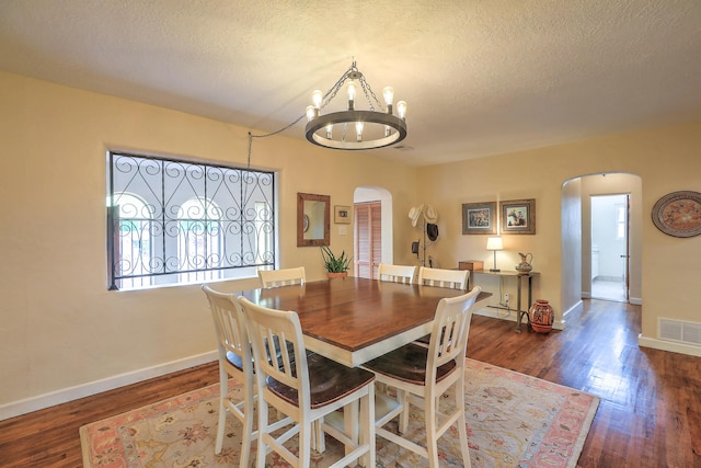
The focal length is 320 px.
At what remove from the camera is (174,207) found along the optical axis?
3.29m

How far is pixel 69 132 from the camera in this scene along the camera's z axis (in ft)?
8.07

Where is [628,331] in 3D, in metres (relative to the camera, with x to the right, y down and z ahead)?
(3.57, 1.25, 4.06)

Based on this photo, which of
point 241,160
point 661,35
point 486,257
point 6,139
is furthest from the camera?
point 486,257

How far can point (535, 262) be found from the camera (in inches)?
173

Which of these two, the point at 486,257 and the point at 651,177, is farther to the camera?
the point at 486,257

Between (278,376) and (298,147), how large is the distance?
118 inches

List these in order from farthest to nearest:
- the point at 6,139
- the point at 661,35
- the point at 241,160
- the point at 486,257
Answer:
the point at 486,257, the point at 241,160, the point at 6,139, the point at 661,35

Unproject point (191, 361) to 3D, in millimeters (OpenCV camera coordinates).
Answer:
(-1546, 1232, 3064)

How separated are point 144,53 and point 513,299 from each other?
495 cm

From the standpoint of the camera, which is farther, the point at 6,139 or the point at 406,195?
the point at 406,195

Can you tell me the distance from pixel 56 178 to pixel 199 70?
1.40 metres

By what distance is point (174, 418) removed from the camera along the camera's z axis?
87.3 inches

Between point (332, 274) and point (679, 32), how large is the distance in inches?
138

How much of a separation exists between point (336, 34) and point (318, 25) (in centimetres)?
12

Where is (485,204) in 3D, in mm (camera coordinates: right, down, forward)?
(2048, -448, 4785)

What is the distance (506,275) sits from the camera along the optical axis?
167 inches

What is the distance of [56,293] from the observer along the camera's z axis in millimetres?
2426

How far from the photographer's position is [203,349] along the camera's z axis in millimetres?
3162

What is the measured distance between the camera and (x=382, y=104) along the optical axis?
112 inches

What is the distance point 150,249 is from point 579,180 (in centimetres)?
613

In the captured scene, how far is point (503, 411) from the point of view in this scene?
228 centimetres
